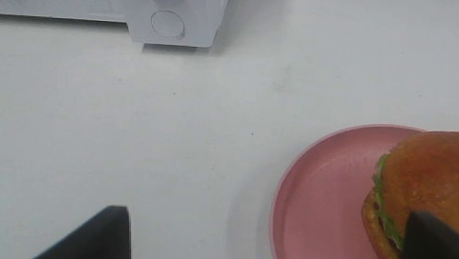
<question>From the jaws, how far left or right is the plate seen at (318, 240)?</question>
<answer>Right by 0.042m.</answer>
